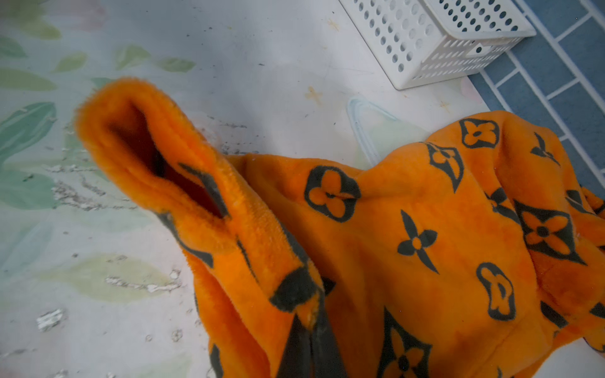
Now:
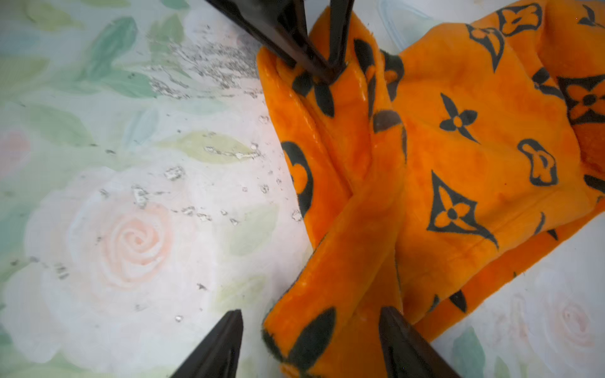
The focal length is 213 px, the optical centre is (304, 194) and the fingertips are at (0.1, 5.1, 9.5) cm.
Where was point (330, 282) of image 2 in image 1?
out of view
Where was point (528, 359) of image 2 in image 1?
out of view
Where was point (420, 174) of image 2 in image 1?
[371, 314]
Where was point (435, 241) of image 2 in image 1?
out of view
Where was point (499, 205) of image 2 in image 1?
[456, 347]
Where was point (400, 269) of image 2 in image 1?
out of view
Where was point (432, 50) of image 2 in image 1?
[391, 177]
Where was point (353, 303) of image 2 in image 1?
out of view
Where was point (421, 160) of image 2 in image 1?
[373, 296]
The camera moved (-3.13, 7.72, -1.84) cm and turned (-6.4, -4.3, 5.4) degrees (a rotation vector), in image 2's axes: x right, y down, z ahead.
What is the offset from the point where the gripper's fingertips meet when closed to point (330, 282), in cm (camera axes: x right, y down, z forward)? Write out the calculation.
In image 1: out of view, so can't triangulate
Depth ≈ 10.4 cm
Right of the camera ≈ 1.3 cm
Down from the camera ≈ 4.0 cm
Offset = (right, down, depth) - fingertips = (1.3, 4.0, 10.4) - (0.1, 5.1, 9.5) = (1.2, -1.1, 0.9) cm
Would closing now pinch that exact spot? maybe
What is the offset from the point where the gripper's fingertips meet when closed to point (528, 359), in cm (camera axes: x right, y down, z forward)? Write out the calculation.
In image 1: out of view, so can't triangulate
Depth ≈ 17.3 cm
Right of the camera ≈ 18.4 cm
Down from the camera ≈ 12.6 cm
Offset = (right, down, depth) - fingertips = (18.4, 12.6, 17.3) - (0.1, 5.1, 9.5) = (18.3, 7.5, 7.8) cm
Would closing now pinch that exact spot? no
